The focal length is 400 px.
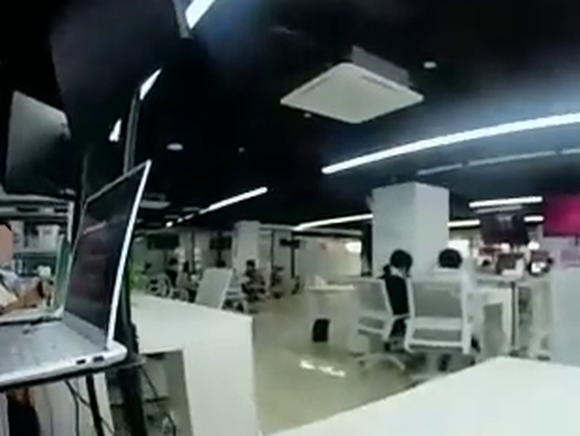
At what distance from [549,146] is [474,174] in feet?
3.749

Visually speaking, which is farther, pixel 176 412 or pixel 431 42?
pixel 431 42

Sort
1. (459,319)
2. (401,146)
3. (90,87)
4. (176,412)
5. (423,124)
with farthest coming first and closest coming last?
1. (401,146)
2. (423,124)
3. (459,319)
4. (176,412)
5. (90,87)

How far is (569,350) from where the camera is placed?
97.2cm

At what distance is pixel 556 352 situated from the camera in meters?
0.990

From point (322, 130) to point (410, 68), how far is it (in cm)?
157.1

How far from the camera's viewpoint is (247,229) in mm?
5382

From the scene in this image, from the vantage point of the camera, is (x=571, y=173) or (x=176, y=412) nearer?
(x=176, y=412)

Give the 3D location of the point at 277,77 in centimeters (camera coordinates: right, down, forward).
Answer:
(-16.9, -132.0, 360.1)

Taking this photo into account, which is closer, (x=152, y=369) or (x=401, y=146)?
(x=152, y=369)

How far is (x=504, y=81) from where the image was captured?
10.192 feet

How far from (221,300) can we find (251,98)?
2264 millimetres

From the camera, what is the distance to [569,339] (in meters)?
0.984

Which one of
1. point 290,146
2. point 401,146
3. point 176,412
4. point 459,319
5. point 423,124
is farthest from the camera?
point 290,146

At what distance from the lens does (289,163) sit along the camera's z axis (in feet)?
18.029

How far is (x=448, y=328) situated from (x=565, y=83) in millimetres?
2514

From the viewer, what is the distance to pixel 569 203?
2646mm

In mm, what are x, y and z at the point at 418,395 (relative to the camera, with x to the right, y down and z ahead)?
(229, 329, 655)

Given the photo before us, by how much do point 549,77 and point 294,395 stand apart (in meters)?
3.496

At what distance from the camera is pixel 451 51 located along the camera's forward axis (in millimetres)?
2889

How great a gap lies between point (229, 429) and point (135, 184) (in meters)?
1.707

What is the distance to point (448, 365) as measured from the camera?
282.2 centimetres

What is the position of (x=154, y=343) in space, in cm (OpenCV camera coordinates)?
(-66.2, 54.7, 172.9)
